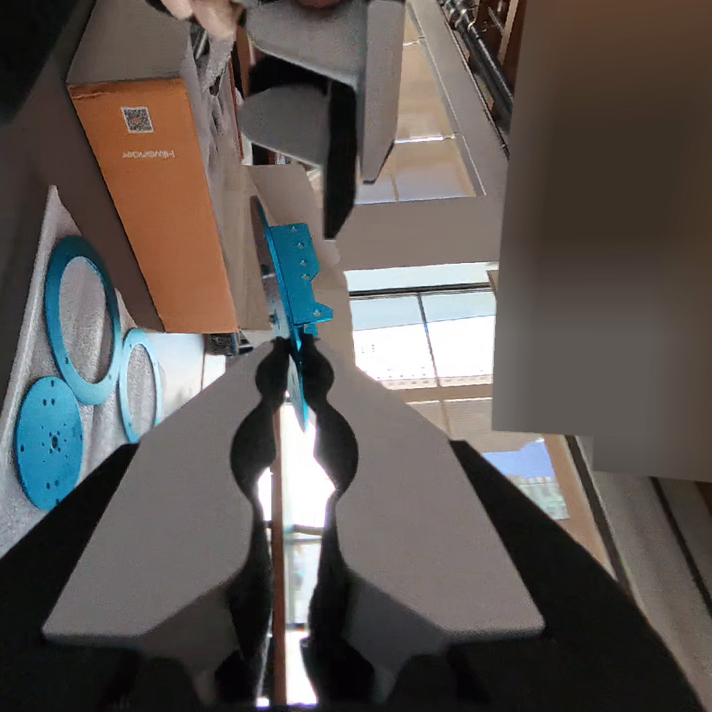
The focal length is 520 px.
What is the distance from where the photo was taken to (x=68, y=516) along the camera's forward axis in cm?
7.4

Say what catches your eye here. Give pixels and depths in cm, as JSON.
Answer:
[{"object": "orange box", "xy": [153, 197], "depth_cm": 43.6}, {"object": "blue bracket", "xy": [297, 277], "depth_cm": 15.6}]

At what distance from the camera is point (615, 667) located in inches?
2.44

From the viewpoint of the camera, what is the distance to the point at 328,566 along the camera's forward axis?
74 millimetres

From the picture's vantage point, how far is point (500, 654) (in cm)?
6.2

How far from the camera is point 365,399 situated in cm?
10.7

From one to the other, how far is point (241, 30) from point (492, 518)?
159.1 cm

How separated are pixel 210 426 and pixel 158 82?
0.355 meters

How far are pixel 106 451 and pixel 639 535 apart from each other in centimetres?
389.5

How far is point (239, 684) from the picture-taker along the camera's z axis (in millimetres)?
278

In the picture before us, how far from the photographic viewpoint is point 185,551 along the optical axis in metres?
0.070

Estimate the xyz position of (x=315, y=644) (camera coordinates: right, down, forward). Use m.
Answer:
(-0.028, 0.188, 0.320)

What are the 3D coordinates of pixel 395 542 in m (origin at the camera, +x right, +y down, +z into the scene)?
(0.005, 0.028, 0.075)

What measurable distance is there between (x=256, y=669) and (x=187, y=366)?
18.04 inches

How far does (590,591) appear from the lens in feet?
0.232
